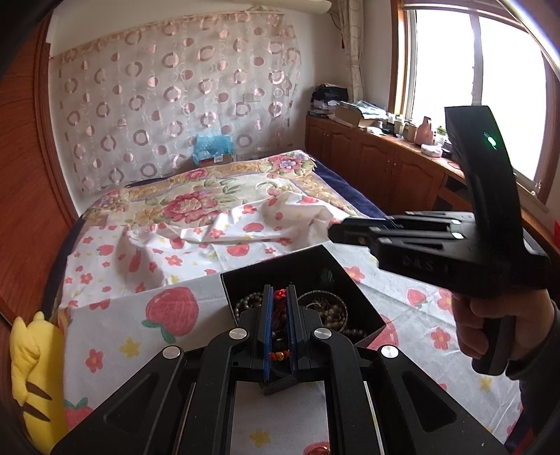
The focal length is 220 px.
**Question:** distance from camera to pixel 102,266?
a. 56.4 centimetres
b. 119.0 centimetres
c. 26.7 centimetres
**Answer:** a

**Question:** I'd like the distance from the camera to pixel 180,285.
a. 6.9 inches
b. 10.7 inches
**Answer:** b

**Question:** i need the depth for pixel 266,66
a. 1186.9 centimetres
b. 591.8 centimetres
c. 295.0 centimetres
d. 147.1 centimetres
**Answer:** d

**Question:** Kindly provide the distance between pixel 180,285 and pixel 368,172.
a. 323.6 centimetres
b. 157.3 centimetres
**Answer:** b

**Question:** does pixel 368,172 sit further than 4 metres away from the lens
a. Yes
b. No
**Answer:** b

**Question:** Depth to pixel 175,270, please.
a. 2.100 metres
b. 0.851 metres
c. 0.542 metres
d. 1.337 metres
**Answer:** c

